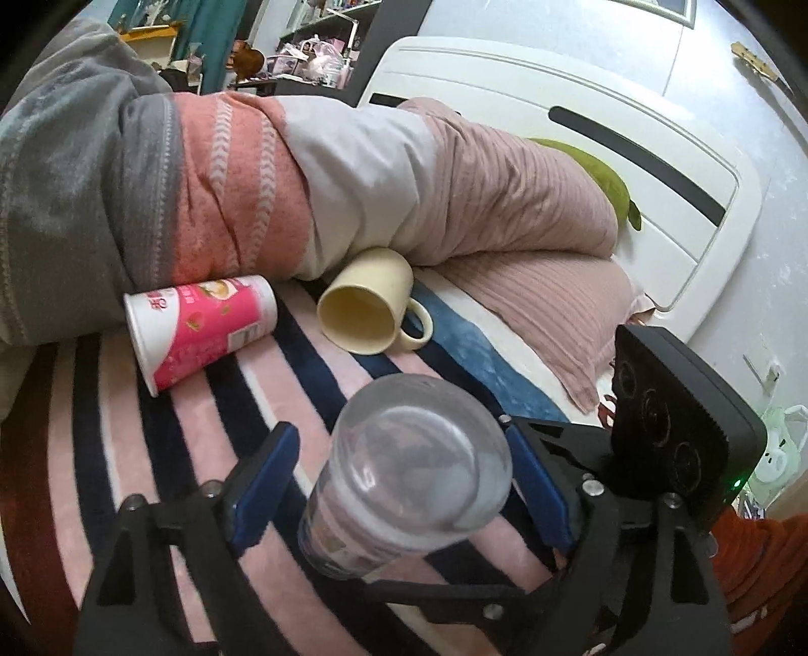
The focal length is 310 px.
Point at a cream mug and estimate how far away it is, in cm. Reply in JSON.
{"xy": [360, 313], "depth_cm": 31.3}
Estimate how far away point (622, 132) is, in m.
0.486
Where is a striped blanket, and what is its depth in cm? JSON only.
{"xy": [197, 422], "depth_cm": 18.6}
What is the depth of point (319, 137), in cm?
21.8
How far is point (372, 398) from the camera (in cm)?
9.0
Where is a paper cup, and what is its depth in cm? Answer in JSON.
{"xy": [181, 329], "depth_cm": 17.6}
